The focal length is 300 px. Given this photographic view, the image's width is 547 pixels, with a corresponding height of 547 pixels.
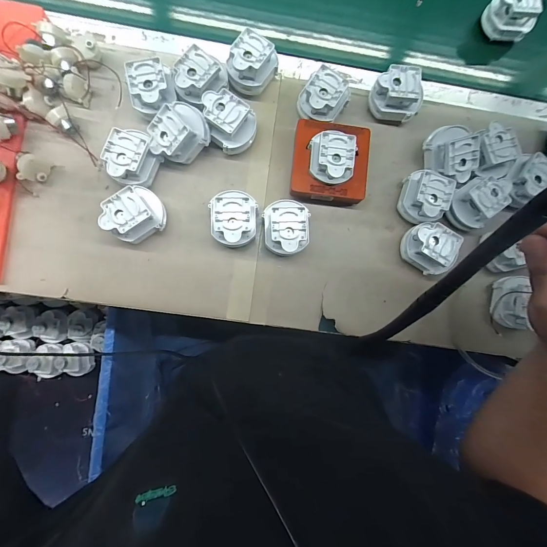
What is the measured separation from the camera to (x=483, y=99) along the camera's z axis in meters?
0.435

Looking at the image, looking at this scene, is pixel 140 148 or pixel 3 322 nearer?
pixel 140 148

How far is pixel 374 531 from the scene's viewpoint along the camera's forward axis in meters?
0.297

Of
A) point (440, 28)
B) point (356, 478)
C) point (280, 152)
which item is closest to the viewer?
point (356, 478)

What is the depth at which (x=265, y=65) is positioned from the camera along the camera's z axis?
15.76 inches

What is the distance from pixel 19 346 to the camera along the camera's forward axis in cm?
63.5

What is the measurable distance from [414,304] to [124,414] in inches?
21.32

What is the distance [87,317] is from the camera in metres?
0.633

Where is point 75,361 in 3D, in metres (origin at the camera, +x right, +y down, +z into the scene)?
(-0.413, 0.182, 0.632)

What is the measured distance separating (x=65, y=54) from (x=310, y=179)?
1.141ft

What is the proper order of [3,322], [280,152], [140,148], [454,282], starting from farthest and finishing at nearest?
[3,322] → [280,152] → [140,148] → [454,282]

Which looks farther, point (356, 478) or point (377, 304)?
point (377, 304)

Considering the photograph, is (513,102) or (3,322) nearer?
(513,102)

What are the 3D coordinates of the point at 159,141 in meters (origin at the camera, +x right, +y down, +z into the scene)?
(-0.141, -0.164, 0.375)

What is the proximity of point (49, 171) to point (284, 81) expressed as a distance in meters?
0.341

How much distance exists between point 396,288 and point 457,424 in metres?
0.439

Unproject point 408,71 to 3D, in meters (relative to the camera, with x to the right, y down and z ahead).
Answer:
(0.173, -0.260, 0.390)

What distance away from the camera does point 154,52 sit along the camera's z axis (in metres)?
0.422

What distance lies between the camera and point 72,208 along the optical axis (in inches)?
15.84

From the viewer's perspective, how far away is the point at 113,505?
0.727 ft

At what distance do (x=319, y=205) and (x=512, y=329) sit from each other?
0.304 meters

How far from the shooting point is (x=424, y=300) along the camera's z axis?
282mm

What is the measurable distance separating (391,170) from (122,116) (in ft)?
1.239
